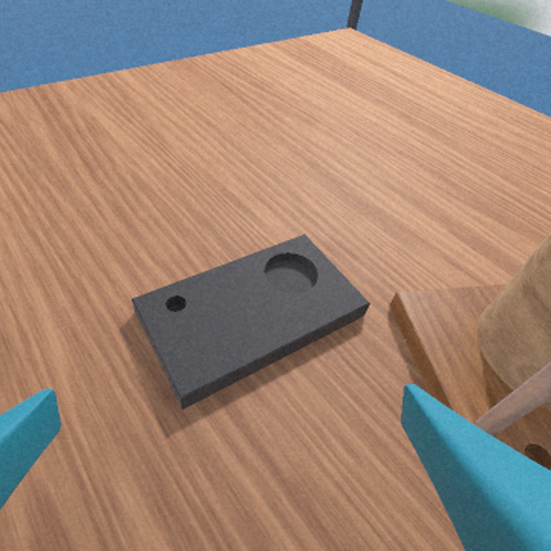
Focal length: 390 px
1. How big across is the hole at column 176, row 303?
0.8 cm
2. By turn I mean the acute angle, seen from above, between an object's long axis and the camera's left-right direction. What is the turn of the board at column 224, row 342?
33 deg
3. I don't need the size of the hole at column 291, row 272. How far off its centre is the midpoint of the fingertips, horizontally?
7.8 cm
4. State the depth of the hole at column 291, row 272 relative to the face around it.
0.5 cm
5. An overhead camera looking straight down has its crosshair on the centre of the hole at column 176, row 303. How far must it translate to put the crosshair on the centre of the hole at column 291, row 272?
5.2 cm
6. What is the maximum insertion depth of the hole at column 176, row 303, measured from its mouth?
0.6 cm
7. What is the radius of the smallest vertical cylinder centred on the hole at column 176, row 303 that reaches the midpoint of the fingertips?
5.9 cm
